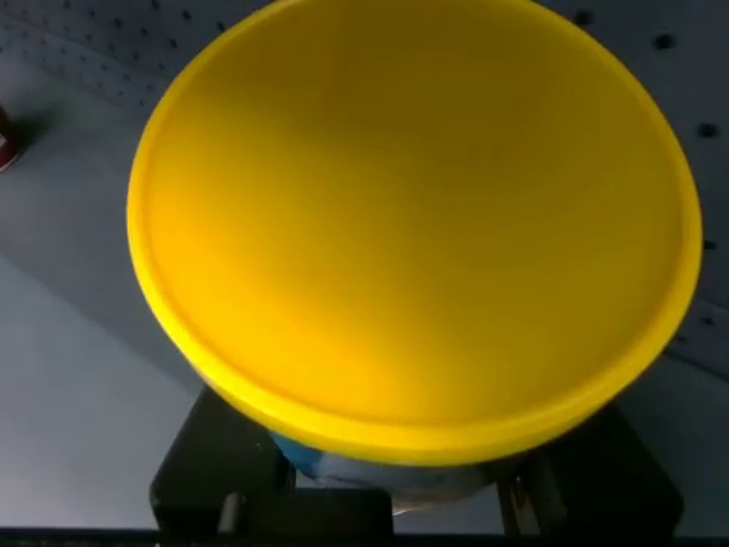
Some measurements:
Input: Does the surface at (49, 303) appear deeper in the image than the surface at (61, 444)?
Output: yes
Input: Estimate the camera's range to the surface at (58, 497). (Unit: m)
Output: Estimated at 0.249 m.
Input: Checking: how far is the surface at (91, 453) from my camera right now? (Unit: m)
Output: It's 0.260 m away.
Input: i need the depth for the surface at (72, 240)
(Unit: m)
Output: Roughly 0.341 m.
Input: How far from the camera would you say the surface at (88, 216) is? (Unit: m)
Output: Its depth is about 0.351 m.
Input: the depth at the surface at (703, 32)? (Unit: m)
Output: It's 0.147 m away.
Input: Say how far the surface at (88, 216) is from the surface at (49, 303). (Unit: m)
Output: Around 0.071 m, point to point.
